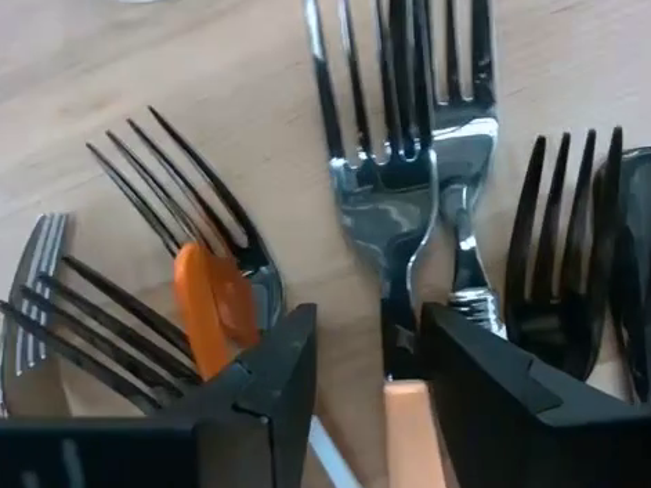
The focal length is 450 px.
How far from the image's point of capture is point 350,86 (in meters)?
0.101

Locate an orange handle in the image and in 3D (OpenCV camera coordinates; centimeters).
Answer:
(212,311), at (-2.2, 1.3, 8.6)

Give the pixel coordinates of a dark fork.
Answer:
(570,257)

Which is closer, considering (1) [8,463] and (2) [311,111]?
(1) [8,463]

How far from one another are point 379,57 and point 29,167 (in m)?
0.088

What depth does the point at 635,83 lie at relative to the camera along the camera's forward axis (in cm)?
9.8

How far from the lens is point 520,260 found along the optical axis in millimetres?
101

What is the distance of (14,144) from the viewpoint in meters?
0.109

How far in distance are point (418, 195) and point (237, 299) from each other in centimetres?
4.6

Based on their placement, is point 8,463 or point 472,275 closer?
point 8,463

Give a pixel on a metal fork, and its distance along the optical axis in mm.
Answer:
(366, 151), 102 mm

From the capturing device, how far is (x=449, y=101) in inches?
3.93

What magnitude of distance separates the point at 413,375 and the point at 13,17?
4.93 inches

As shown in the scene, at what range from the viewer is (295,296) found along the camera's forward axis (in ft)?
0.360

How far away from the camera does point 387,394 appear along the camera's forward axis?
105mm

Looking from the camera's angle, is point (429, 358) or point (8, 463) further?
point (429, 358)

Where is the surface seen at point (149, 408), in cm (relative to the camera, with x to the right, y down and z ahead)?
(-4.0, 3.7, 10.1)

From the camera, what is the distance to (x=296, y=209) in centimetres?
10.6

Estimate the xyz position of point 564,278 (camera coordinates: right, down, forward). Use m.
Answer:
(0.054, 0.008, 0.100)

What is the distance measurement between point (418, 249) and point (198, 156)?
0.056m
